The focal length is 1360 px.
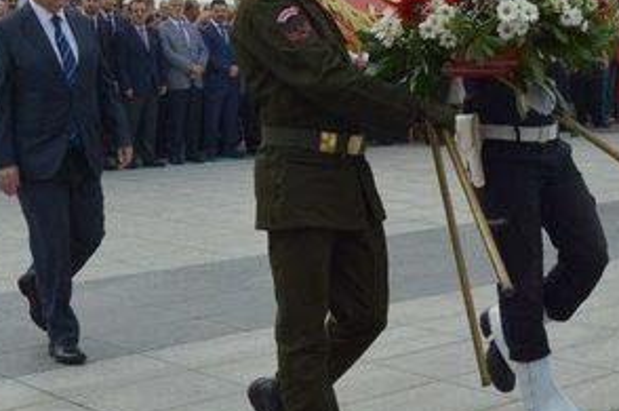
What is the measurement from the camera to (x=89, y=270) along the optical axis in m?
9.36

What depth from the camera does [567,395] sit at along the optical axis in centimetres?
600

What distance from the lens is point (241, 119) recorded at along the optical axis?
17.6 meters

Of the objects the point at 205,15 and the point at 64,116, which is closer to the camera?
the point at 64,116

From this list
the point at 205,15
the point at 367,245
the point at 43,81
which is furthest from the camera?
the point at 205,15

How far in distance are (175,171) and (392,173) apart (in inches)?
103

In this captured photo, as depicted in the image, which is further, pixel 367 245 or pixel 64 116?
pixel 64 116

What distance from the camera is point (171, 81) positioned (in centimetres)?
1644

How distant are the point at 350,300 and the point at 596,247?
1151 millimetres

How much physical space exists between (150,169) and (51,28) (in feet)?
30.1

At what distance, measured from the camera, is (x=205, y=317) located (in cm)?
779

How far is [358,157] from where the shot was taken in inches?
185

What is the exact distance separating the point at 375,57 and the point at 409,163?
36.4 feet

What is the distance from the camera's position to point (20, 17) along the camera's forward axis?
6.84m

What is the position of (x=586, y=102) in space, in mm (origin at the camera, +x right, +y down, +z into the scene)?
(4098, -1525, 20015)

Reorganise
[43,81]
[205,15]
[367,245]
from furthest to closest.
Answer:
[205,15] > [43,81] > [367,245]

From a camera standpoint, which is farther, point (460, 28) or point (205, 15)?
point (205, 15)

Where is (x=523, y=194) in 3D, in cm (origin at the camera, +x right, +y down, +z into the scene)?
(82, -4, 520)

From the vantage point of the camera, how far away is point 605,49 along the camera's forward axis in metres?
5.13

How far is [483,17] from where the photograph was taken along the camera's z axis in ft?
15.9

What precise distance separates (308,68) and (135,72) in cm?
1176

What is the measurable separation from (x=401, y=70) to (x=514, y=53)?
434mm

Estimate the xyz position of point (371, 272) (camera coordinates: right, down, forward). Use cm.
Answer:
(22, 23, 478)
